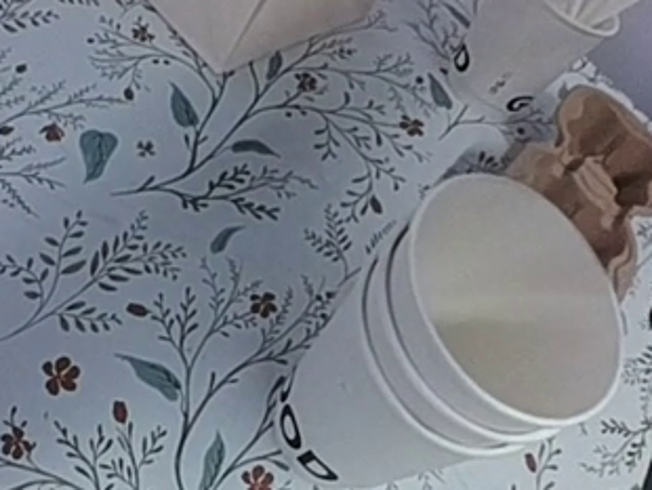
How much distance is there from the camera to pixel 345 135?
0.43 metres

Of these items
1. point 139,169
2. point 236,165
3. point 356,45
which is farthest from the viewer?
point 356,45

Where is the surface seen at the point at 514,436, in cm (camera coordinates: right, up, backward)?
(5.7, -5.7, -20.7)

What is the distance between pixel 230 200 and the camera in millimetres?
368

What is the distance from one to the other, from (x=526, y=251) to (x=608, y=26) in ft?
0.86

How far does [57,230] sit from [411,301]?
0.19 m

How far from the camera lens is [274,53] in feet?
1.46

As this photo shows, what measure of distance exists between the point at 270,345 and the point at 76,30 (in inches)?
8.39

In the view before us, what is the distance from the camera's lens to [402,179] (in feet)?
1.42

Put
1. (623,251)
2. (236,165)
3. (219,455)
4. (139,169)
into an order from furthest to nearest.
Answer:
(623,251) > (236,165) > (139,169) > (219,455)

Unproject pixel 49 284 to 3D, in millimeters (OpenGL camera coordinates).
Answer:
(-122, -18, -302)

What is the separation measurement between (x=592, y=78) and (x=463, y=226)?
1.455 feet

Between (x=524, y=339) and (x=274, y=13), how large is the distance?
239 mm

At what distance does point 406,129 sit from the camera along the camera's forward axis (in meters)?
0.46

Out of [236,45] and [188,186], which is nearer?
[188,186]

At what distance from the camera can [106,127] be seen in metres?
0.36

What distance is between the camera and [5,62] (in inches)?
13.83

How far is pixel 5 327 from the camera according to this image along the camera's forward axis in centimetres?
28.3

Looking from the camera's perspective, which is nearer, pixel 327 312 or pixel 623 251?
pixel 327 312

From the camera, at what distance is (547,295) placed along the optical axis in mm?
253

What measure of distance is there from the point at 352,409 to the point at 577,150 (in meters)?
0.34

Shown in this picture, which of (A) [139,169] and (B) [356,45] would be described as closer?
(A) [139,169]

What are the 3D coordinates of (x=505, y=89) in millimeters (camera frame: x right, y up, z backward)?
(124, 105, -475)
